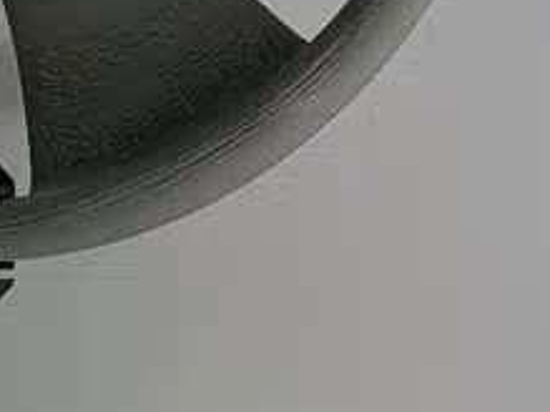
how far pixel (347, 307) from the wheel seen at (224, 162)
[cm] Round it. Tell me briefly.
23 centimeters or so.

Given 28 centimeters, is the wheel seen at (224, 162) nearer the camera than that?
Yes.

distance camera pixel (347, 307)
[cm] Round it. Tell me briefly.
Close to 33 centimeters.

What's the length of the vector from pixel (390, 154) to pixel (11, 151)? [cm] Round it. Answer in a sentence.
The distance is about 24 centimeters.

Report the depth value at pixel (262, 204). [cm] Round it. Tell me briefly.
33 centimeters or so.

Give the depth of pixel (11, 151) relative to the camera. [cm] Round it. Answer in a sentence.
The camera is 33 centimeters from pixel (11, 151).

